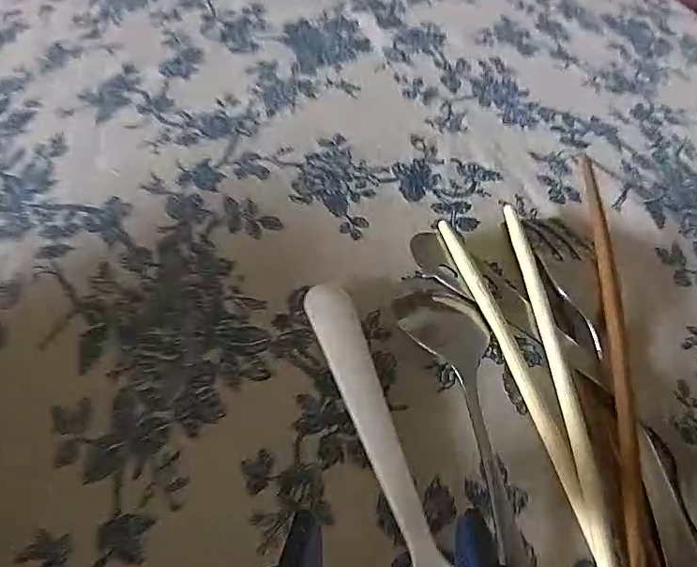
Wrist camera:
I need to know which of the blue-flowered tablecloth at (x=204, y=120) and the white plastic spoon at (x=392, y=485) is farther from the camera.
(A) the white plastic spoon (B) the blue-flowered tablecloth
B
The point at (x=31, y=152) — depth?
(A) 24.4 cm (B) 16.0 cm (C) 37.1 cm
A
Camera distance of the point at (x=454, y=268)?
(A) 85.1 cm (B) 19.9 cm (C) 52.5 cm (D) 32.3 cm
B
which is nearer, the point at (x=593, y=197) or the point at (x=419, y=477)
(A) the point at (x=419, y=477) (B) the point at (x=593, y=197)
A
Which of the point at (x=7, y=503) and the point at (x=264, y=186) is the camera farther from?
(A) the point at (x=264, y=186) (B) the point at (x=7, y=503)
A
